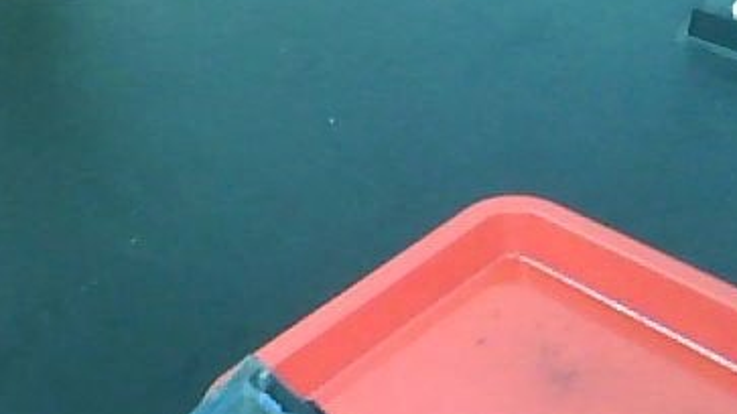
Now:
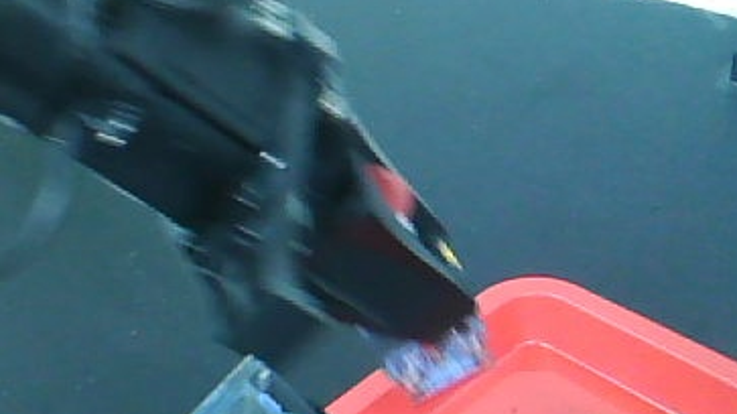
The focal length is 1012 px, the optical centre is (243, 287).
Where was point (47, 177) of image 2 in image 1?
[40, 99]
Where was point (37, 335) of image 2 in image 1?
[39, 242]
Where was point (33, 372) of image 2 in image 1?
[37, 274]
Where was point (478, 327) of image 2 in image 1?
moved
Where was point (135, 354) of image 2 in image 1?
[136, 260]
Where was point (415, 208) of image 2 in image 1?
moved
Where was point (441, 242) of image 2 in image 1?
moved
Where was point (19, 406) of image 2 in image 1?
[26, 304]
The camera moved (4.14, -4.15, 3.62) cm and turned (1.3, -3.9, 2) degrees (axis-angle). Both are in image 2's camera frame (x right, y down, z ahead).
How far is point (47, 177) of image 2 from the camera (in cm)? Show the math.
Match in image 1: (40, 99)
Lens distortion: small
Corrected for the turn = (40, 99) rotated by (-1.3, 3.9, -2) degrees = (106, 131)
Shift in x = 106 - 47 = 59 px
Pixels from centre = 106 - 243 = -137 px
Depth = (focal length · move right - pixels from centre · move ahead) / shift = (1012 · 4.14 - (-137) · 3.62) / 59 = (4189.68 - (-495.94)) / 59 = 4685.62 / 59 = 79.4 cm
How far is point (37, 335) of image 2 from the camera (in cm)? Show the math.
Match in image 1: (39, 242)
Lens distortion: small
Corrected for the turn = (39, 242) rotated by (-1.3, 3.9, -2) degrees = (109, 271)
Shift in x = 109 - 37 = 72 px
Pixels from centre = 109 - 243 = -134 px
Depth = (focal length · move right - pixels from centre · move ahead) / shift = (1012 · 4.14 - (-134) · 3.62) / 72 = (4189.68 - (-485.08)) / 72 = 4674.76 / 72 = 64.9 cm
